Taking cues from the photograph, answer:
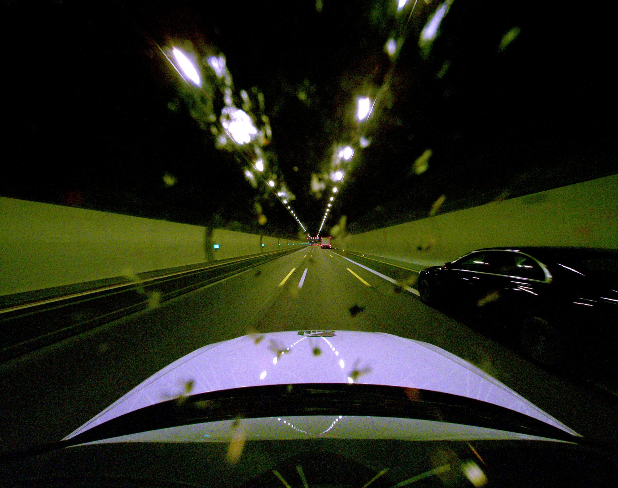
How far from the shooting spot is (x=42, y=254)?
26.7 feet

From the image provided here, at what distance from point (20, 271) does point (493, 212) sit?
16786 mm

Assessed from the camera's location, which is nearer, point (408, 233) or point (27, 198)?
point (27, 198)

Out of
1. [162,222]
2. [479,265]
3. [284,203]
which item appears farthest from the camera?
[284,203]

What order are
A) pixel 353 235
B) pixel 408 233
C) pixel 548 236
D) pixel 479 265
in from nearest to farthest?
1. pixel 479 265
2. pixel 548 236
3. pixel 408 233
4. pixel 353 235

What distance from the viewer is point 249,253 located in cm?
3304

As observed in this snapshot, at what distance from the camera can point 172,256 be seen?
50.7 ft

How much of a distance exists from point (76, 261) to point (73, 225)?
1402 millimetres

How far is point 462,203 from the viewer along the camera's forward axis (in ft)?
35.3

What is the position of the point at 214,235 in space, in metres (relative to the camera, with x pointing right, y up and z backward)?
(-9.41, 0.66, -22.07)

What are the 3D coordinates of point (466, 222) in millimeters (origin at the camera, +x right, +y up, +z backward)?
(7200, 949, -10859)

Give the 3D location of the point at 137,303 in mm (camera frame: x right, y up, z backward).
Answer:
(-4153, -1425, -5460)

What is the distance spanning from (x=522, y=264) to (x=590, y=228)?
516 cm

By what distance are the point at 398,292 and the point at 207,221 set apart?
17.6 metres

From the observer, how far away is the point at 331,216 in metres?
46.5

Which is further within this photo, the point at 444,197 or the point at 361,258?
the point at 361,258

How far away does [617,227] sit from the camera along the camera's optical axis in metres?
5.48

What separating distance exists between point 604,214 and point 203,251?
21.8 metres

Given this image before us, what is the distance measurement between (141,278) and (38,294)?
11.5 feet

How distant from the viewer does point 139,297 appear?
5.64m

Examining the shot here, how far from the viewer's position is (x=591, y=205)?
5.93 metres

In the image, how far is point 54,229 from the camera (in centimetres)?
855

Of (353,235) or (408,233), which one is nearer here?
(408,233)
